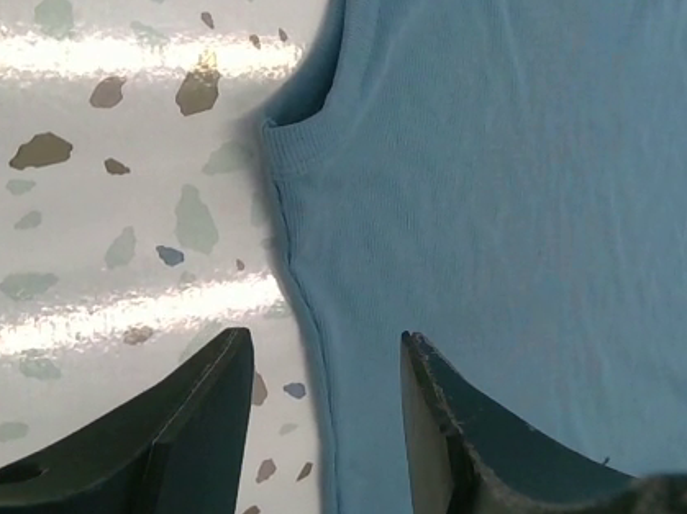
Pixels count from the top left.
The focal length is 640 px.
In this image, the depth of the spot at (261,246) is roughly 25.9 cm.
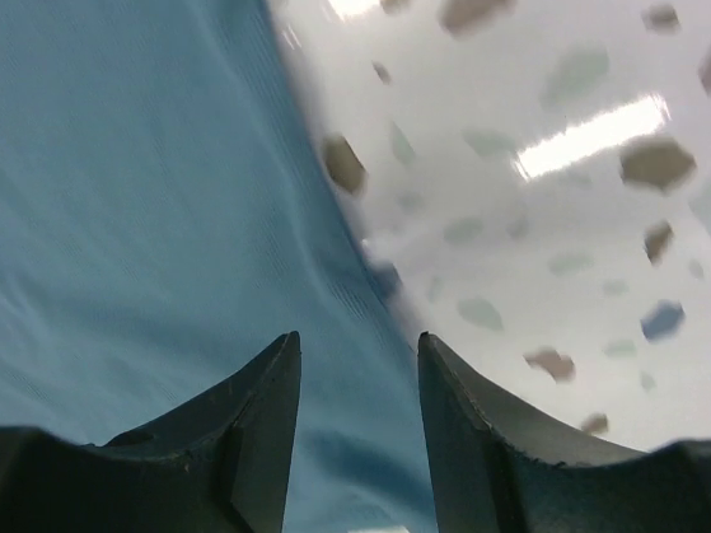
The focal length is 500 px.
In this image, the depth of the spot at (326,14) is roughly 15.2 cm.
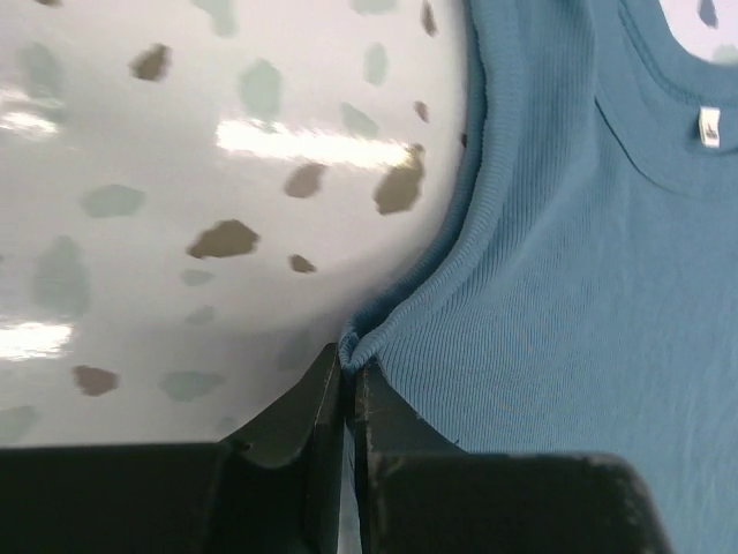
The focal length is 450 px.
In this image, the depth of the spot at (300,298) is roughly 14.2 cm.
